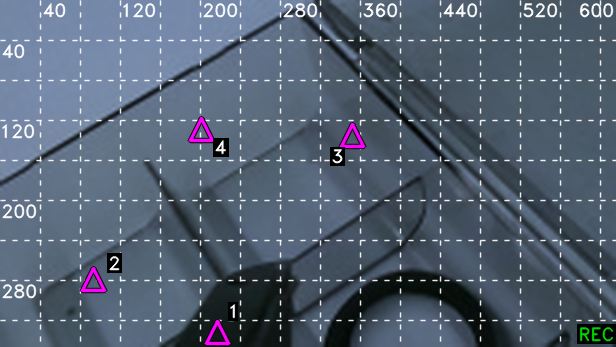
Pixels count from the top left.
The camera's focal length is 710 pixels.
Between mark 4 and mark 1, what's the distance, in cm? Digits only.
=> 14.8
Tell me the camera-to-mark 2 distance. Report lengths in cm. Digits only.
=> 23.3
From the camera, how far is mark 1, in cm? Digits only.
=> 8.2
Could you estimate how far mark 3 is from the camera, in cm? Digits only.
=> 23.4
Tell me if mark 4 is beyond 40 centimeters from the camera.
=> No.
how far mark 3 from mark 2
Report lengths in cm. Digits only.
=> 9.5
